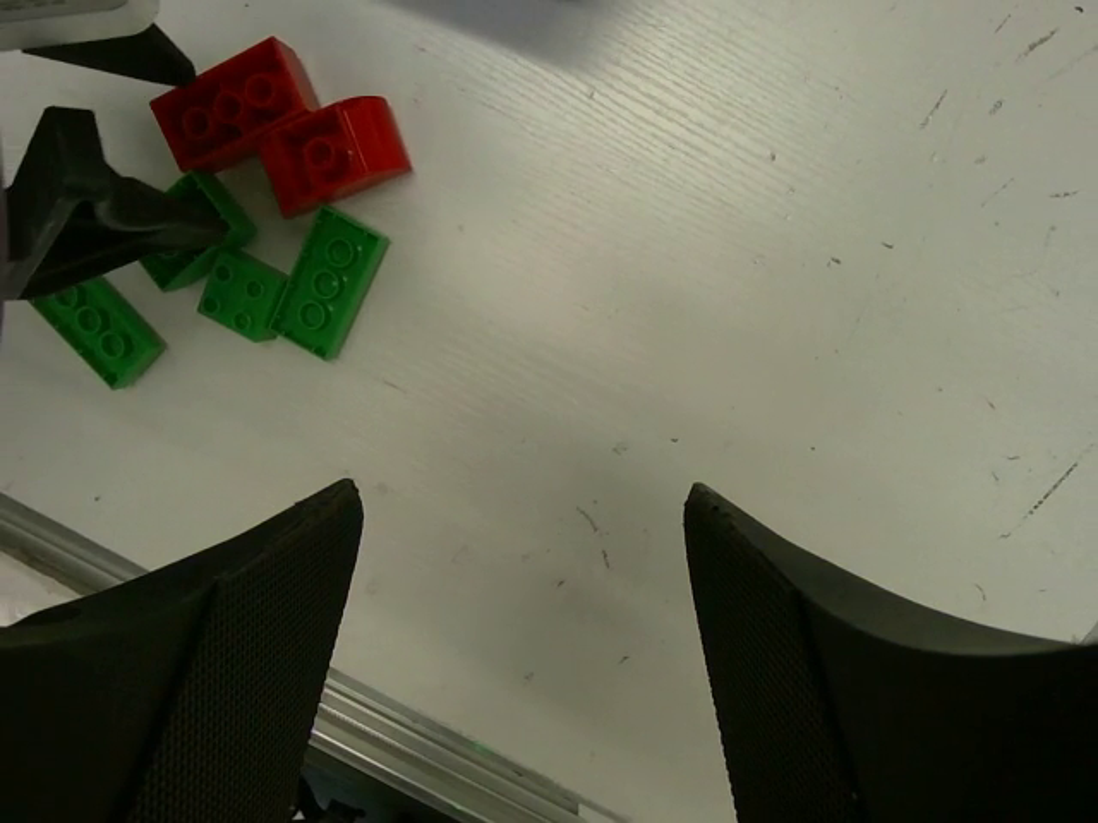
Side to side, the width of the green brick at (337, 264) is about 0.035 metres.
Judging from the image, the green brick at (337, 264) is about 0.063 metres long.
